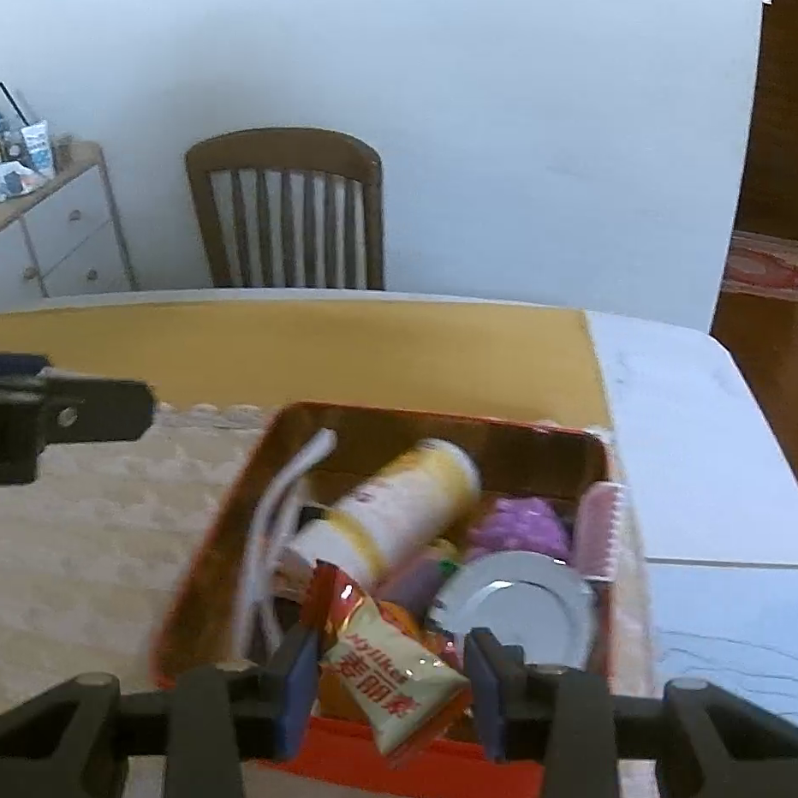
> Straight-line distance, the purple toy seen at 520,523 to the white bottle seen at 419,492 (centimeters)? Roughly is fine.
5 cm.
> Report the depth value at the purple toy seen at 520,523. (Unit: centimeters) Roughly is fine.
30 cm.
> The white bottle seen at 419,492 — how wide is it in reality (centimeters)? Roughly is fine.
4 cm.
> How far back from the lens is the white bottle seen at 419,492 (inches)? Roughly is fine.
12 in.
